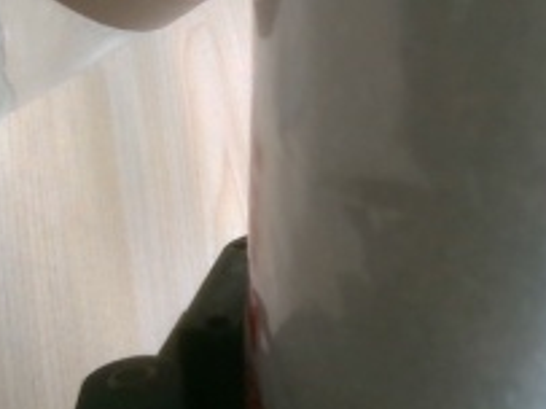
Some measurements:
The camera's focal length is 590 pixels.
Need depth of point 95,117 from the camera.
Approximately 0.232 metres.
Which has the larger distance to the camera, point 39,36 or point 65,407?
Point 65,407 sits farther back.
Point 39,36 and point 65,407: distance?
Roughly 0.107 metres in a straight line.
Please give distance of point 149,332 from point 162,262.
approx 0.030 metres
how far away is point 119,332 from the camera in this shot
0.208 metres or so.
the depth at point 149,332?
That's 0.218 metres.
Depth estimate for point 165,141, please.
About 0.260 metres.
Please report the distance between the lens and point 162,262.
0.236 metres or so.
